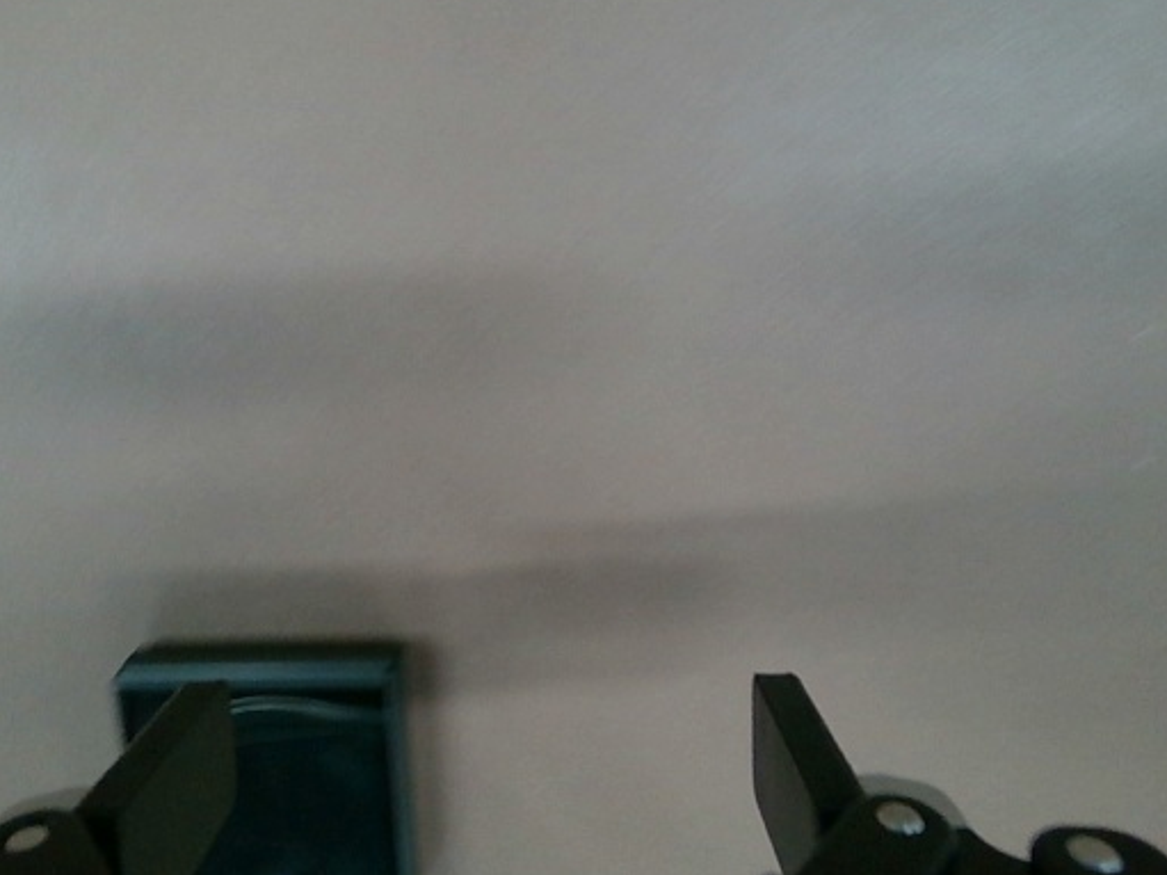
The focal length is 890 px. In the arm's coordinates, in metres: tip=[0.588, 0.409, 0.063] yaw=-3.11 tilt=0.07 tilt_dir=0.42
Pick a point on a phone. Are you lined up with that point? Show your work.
Phone: pixel (284, 766)
Spot straight below the gripper: (521, 573)
Error right in the image ≈ -0.057 m
Error up in the image ≈ -0.043 m
Image right, in the arm's axes = (cos(yaw), sin(yaw)) = (cos(-3.11), sin(-3.11)) = (-1.000, -0.032)
Image up, in the arm's axes = (-sin(yaw), cos(yaw)) = (0.032, -1.000)
Move = error right × image right + error up × image up = -0.057 × (-1.000, -0.032) + (-0.043) × (0.032, -1.000) = (0.056, 0.045) m
Goal = tip + move = (0.588, 0.409) + (0.056, 0.045) = (0.644, 0.454) m
Distance to move = √(0.056² + 0.045²) = 0.072 m
Lined up (within 0.02 m)? 0.072 ≥ 0.02, so no
